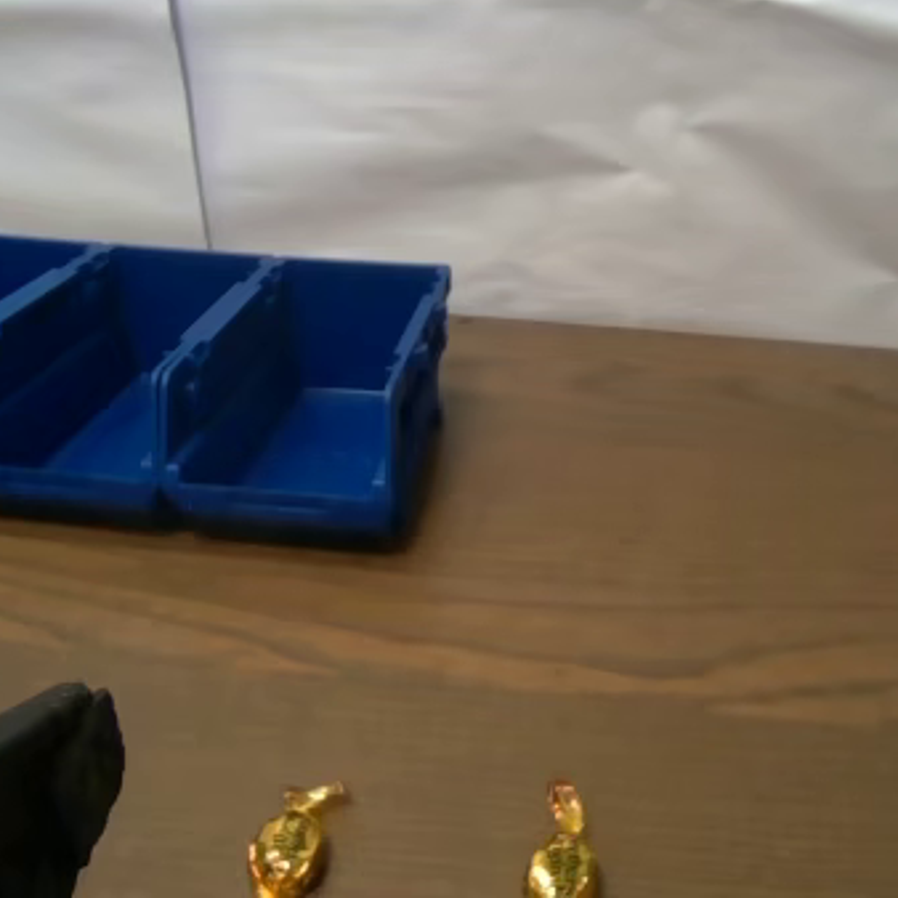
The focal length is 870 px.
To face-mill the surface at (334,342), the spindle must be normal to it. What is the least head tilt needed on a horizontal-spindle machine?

7°

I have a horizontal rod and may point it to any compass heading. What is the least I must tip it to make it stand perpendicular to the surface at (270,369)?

2°

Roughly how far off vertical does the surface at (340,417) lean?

89°

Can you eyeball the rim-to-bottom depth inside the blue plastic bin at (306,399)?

0.078 m

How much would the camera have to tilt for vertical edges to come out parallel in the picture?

32°

